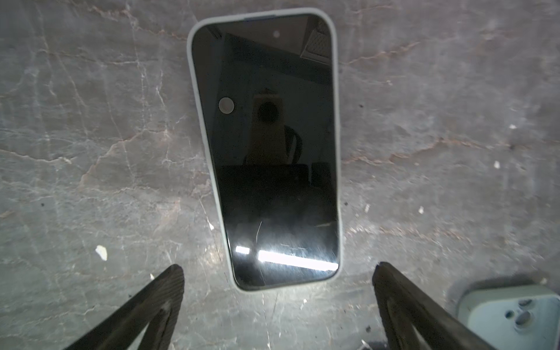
range to the grey bench seen at 90,152 = 11 cm
range to the surface at 49,25 = 10 cm
range to the phone seen at 273,152 = 11 cm
